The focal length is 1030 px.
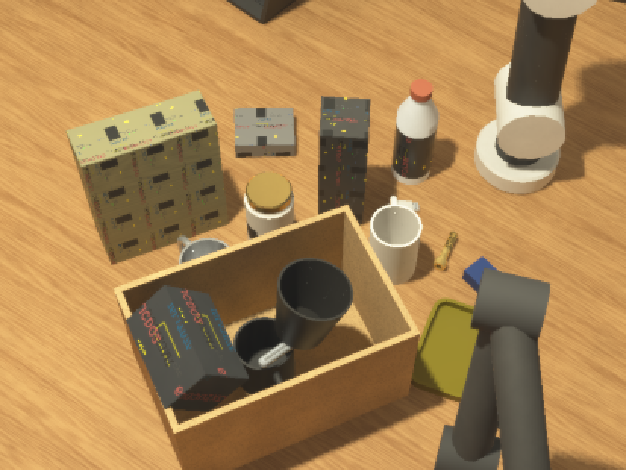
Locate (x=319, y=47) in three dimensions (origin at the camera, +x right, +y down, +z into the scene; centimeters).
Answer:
(1.1, -29.7, 167.5)

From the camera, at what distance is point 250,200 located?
1344 millimetres

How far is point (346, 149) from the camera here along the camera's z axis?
1343 millimetres

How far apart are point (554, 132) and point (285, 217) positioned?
15.32 inches

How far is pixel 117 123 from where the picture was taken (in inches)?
51.20

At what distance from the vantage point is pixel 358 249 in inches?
50.85

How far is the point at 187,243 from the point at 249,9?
19.94 inches

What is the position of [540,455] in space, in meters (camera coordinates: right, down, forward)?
(0.216, 0.210, 0.962)

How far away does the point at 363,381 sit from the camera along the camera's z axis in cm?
123.5

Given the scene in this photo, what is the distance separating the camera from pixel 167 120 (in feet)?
4.279

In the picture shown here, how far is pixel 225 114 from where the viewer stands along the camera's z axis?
159.6 cm

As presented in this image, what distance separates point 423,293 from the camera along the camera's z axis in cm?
142.3

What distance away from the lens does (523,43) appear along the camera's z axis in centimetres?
131.6

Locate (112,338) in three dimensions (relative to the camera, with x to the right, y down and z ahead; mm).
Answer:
(-261, 137, 1383)
